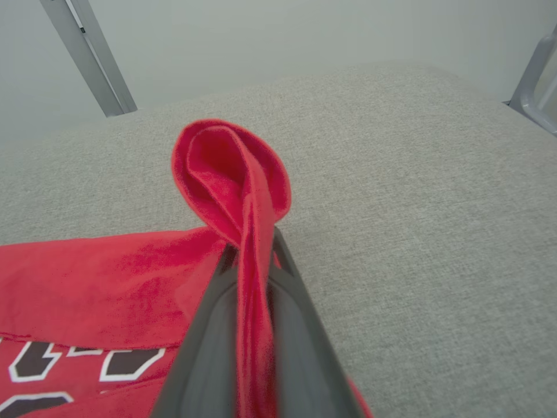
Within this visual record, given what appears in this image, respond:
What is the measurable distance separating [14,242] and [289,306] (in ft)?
0.750

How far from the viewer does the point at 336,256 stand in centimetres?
17.0

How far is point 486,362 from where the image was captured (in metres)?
0.134

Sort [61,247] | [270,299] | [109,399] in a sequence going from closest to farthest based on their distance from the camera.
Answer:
[270,299]
[109,399]
[61,247]

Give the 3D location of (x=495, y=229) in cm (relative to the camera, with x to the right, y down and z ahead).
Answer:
(12.6, 1.2, 18.0)

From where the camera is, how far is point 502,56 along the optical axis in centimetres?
70.1

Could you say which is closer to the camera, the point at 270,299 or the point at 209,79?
the point at 270,299

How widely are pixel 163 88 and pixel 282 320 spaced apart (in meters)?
0.640

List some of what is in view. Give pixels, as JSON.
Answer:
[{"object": "garment", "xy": [228, 173]}]

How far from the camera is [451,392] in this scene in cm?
12.7

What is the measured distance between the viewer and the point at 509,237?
0.577ft

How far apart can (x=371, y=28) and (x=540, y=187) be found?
0.527 m

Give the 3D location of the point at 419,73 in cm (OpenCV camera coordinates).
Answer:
(15.5, -14.9, 33.2)

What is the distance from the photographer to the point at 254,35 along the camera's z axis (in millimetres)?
554

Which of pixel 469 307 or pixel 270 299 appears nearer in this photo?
pixel 270 299

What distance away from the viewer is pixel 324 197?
20.2cm

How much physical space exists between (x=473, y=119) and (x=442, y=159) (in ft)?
0.237

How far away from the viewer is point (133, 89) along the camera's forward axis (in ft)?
1.886
